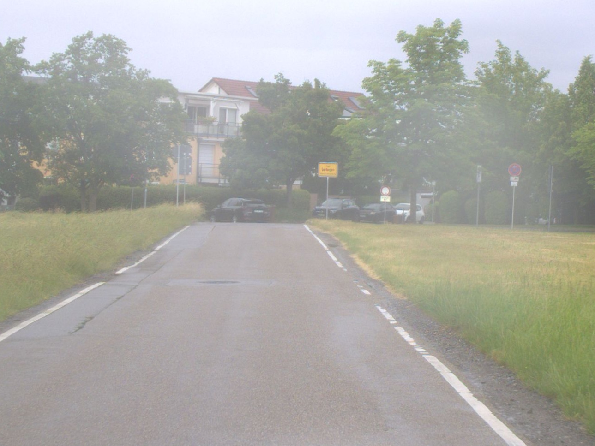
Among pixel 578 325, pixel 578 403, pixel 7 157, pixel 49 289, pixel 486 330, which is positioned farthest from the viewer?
pixel 7 157

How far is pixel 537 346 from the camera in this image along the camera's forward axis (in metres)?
14.8

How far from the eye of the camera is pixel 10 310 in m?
20.7

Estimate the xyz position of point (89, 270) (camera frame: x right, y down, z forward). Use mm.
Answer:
(-3842, 869, 29240)

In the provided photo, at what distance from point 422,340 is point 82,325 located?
404 cm

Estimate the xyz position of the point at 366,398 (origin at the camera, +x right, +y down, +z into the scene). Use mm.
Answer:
(537, 1351, 12266)

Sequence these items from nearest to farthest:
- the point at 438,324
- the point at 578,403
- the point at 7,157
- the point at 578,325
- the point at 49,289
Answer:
1. the point at 578,403
2. the point at 578,325
3. the point at 438,324
4. the point at 49,289
5. the point at 7,157

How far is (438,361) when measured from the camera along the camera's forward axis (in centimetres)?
1532

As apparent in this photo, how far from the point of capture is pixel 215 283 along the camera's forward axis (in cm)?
2670

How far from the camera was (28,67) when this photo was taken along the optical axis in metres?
78.6

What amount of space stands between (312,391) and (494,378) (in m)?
2.32

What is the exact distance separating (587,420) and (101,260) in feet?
69.0

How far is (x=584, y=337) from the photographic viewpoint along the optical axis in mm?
14883

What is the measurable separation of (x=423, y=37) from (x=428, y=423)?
6482cm

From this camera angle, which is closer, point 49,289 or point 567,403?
point 567,403

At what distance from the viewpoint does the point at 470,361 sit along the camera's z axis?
1539cm

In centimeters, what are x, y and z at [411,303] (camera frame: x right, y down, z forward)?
(166, 116, 2307)

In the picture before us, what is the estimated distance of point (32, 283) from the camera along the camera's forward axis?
2125cm

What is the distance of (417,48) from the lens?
249ft

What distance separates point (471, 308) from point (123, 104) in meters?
61.9

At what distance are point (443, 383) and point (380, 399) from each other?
1.36 metres

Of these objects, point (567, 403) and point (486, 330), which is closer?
point (567, 403)
